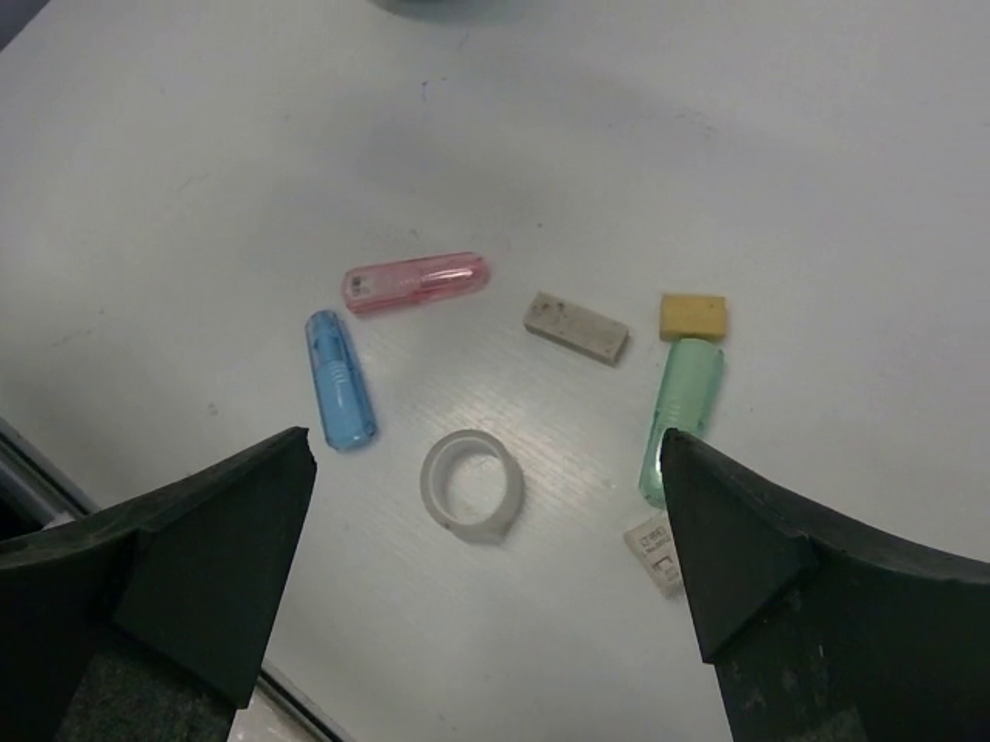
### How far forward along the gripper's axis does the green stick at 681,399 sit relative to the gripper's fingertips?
Roughly 10.0 cm ahead of the tips.

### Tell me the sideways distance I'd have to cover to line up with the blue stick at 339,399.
Best guess: 8.7 cm to the left.

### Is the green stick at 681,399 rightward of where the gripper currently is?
Yes

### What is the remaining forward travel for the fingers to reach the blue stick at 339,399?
11.8 cm forward.

